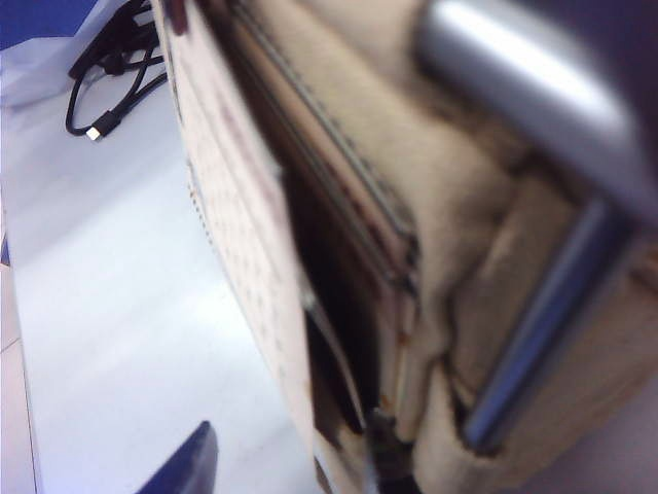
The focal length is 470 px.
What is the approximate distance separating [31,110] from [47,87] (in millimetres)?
30

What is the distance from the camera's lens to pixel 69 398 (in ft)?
0.75

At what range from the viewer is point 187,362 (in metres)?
0.21

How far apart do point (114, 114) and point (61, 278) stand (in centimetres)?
12.9

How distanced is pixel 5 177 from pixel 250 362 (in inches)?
11.76

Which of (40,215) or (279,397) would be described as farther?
(40,215)

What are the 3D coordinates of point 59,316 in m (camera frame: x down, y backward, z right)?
(0.040, -0.263, -0.154)

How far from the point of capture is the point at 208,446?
0.286 feet

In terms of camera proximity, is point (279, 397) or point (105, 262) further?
point (105, 262)

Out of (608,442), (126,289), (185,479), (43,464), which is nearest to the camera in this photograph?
(185,479)

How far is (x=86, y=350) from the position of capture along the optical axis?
0.793ft

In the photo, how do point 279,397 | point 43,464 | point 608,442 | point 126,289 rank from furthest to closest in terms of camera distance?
point 126,289 → point 43,464 → point 279,397 → point 608,442

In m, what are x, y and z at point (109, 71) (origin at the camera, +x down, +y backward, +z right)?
(-0.142, -0.383, -0.184)

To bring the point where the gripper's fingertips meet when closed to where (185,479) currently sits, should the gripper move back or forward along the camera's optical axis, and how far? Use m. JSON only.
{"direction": "back", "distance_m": 0.018}

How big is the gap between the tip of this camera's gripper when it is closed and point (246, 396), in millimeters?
104

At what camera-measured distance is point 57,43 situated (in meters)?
0.38

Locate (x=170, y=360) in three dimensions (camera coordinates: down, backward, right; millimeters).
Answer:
(53, -217, -76)

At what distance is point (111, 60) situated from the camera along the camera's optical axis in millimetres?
385

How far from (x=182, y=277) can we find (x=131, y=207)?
7.6 cm

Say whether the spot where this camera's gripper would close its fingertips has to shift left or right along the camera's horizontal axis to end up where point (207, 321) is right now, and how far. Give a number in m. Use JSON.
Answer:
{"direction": "left", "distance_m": 0.051}

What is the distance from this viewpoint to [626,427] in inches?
5.47

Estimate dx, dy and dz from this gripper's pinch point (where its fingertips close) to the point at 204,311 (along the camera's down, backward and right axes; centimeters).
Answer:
(-0.6, -12.8, -5.4)

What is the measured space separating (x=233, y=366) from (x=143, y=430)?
1.91 inches

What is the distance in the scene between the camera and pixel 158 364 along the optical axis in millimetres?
219

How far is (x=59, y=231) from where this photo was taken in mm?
304

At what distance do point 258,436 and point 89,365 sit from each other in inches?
4.24

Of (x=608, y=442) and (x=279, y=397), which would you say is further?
(x=279, y=397)
